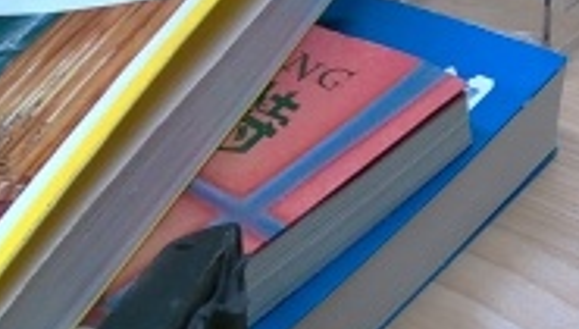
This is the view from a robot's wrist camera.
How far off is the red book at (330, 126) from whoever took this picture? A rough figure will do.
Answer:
160 millimeters
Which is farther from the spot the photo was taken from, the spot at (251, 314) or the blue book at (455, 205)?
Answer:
The blue book at (455, 205)
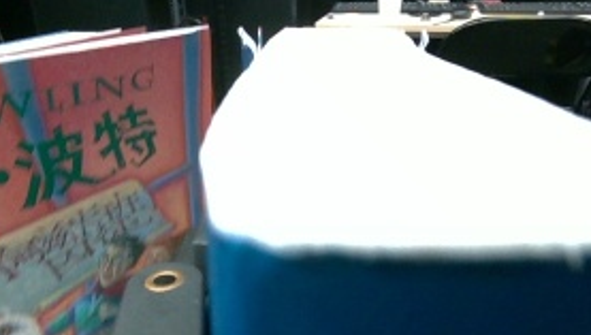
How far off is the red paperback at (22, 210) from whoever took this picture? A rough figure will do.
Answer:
147 millimeters
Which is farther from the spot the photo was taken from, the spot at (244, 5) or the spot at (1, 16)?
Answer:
The spot at (244, 5)
